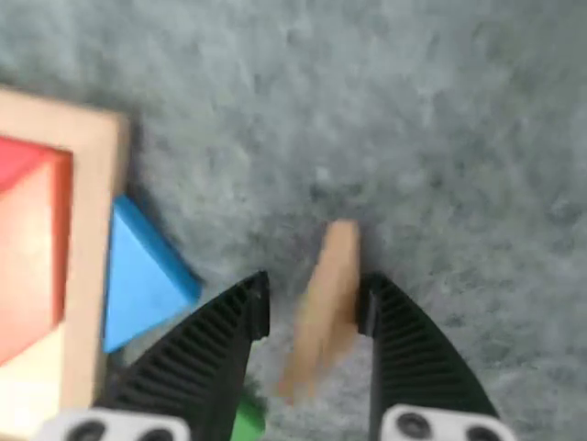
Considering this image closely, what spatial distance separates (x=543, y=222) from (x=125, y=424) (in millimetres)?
109

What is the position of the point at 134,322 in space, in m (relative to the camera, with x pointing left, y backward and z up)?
(0.042, -0.115, -0.029)

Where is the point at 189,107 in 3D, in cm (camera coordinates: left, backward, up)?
(2.5, -10.5, 2.7)

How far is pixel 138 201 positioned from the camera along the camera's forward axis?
113mm

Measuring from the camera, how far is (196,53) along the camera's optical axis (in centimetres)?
10.1

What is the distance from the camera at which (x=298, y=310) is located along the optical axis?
0.122 m

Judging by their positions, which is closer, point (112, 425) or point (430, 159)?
point (112, 425)

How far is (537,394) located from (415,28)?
0.373ft

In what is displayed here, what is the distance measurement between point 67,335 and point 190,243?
42 mm

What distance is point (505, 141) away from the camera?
105 millimetres

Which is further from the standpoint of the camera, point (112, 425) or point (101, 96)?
point (101, 96)

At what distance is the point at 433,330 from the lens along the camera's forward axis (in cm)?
9.7

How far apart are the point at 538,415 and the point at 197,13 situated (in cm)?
15.3

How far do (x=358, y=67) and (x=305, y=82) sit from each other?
0.013m

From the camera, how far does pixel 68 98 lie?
0.104m

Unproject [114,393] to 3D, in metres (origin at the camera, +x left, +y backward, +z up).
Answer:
(0.033, -0.079, -0.034)

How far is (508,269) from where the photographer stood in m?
0.116

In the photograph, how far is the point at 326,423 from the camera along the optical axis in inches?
5.31

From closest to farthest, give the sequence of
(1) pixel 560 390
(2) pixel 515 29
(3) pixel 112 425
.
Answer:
(3) pixel 112 425, (2) pixel 515 29, (1) pixel 560 390

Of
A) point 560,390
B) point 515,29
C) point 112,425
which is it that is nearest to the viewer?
point 112,425

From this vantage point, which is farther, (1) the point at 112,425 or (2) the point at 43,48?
(2) the point at 43,48

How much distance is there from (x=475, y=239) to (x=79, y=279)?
0.106 meters

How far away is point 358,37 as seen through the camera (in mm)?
99
